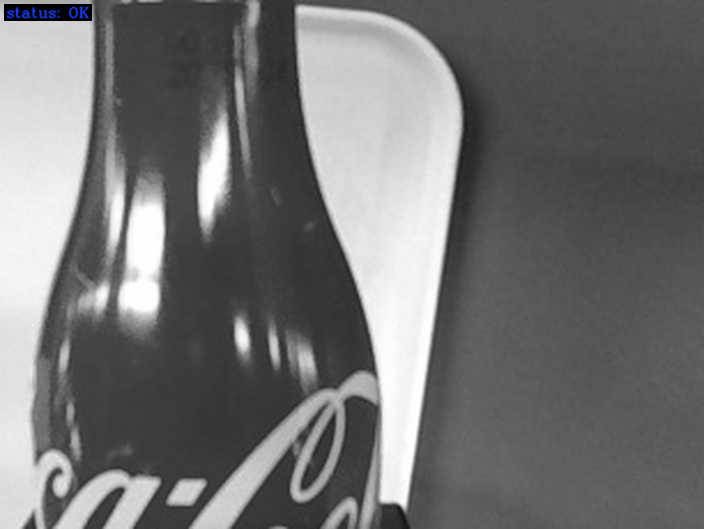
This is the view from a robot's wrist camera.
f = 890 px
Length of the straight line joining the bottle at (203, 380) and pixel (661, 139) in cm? 22.1
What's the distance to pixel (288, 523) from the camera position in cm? 10.8
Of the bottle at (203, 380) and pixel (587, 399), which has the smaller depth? bottle at (203, 380)
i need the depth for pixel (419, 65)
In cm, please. 28.7
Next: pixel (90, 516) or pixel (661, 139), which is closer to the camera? pixel (90, 516)
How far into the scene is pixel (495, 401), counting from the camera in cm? 28.9
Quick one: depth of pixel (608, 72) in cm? 28.5
